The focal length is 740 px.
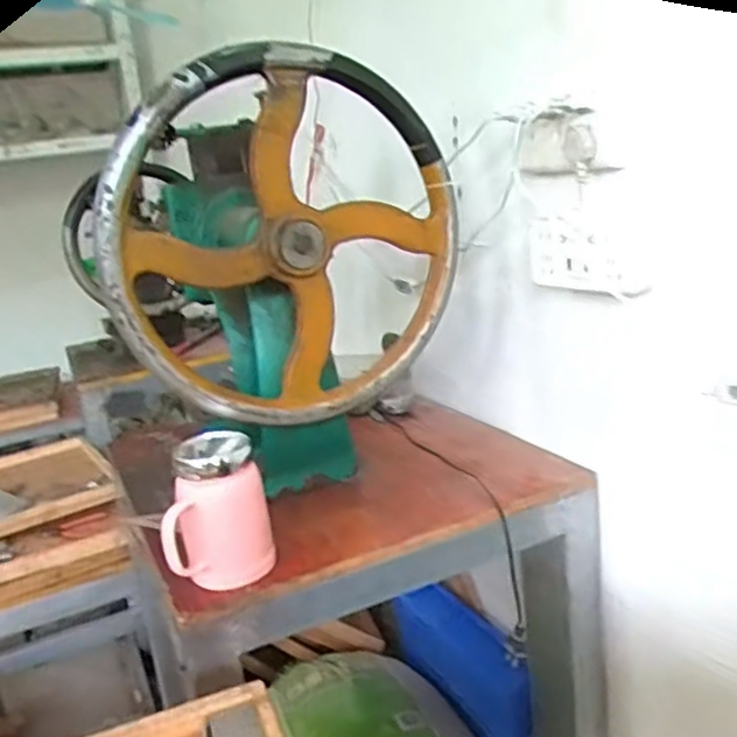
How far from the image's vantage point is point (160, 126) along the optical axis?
72.8 cm

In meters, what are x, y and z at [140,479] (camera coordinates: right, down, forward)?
(-0.321, 0.157, 1.042)

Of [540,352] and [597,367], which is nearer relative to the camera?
[597,367]

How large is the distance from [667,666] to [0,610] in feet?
3.247

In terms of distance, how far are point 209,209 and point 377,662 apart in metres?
0.835

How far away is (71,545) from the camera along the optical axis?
1.260 meters

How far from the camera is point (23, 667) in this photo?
66.44 inches

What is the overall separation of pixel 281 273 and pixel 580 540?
1.589 ft

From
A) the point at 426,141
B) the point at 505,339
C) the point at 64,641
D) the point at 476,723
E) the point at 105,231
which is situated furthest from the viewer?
the point at 64,641

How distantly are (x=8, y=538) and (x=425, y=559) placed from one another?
872 mm

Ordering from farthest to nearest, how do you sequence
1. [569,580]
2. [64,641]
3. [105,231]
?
[64,641] → [569,580] → [105,231]

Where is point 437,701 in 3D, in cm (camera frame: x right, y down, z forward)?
(11.5, 55.2, 122.7)

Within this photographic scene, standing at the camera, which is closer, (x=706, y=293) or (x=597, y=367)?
(x=706, y=293)

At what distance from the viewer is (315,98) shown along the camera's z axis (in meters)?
1.388

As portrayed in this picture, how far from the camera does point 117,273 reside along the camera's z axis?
72.9 centimetres

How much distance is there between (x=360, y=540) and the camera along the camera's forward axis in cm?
81.0

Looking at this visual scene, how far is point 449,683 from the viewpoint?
1.246 meters

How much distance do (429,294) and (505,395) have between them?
0.266 meters

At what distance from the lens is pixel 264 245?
0.774 metres

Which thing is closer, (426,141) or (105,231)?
(105,231)

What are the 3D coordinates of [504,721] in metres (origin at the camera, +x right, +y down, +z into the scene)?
(0.211, 0.547, 1.146)

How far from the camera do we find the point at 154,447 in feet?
3.833

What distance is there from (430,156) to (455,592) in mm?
760
